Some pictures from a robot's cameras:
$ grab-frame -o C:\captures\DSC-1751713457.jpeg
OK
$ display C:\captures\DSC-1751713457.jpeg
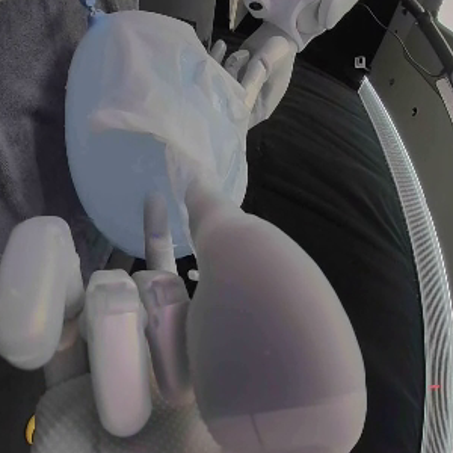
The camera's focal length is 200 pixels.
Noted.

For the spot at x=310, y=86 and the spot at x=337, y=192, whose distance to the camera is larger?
That would be the spot at x=310, y=86.
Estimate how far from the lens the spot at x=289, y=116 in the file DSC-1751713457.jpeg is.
The spot at x=289, y=116 in the file DSC-1751713457.jpeg sits about 133.9 cm away.
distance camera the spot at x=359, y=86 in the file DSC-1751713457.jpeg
189.6 cm, roughly.
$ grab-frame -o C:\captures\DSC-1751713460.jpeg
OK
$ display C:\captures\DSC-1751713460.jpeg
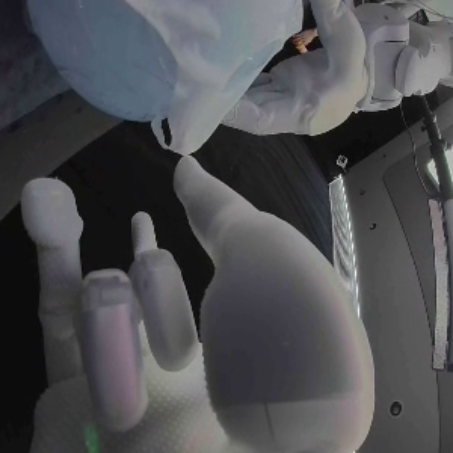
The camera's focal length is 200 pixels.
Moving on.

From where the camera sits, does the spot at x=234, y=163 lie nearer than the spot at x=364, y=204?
Yes.
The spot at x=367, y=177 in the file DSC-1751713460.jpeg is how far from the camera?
About 194.3 cm from the camera.
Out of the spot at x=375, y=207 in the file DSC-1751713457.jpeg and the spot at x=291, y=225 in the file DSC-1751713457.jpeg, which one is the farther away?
The spot at x=375, y=207 in the file DSC-1751713457.jpeg lies farther out.
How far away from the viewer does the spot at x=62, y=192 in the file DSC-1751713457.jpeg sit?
I'd say 17.2 cm.
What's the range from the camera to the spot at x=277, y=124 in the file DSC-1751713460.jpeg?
That's 17.5 cm.
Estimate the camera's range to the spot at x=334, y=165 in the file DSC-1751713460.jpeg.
It's 223.8 cm away.
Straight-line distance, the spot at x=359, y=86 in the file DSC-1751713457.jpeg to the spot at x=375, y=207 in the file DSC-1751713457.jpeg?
Around 147.4 cm, point to point.
